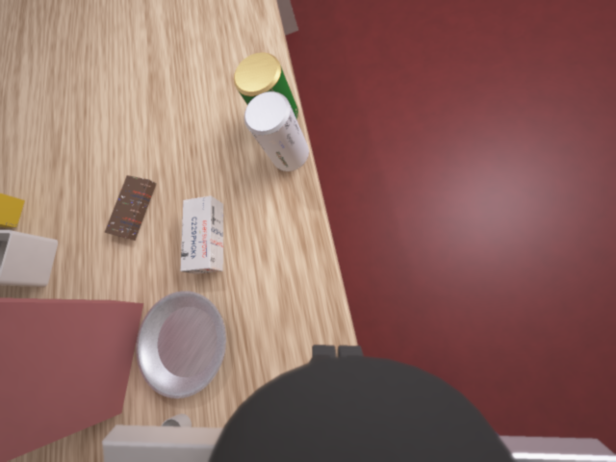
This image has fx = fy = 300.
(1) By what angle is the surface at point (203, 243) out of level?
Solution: about 0 deg
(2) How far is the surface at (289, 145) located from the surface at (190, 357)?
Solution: about 36.0 centimeters
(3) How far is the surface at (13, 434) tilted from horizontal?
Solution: about 90 deg
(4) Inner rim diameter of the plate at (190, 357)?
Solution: about 14.8 centimeters
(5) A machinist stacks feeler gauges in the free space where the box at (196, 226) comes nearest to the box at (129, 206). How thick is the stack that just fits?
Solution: about 10.2 centimeters
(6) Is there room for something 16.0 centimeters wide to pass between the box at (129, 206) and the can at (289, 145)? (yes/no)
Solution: yes
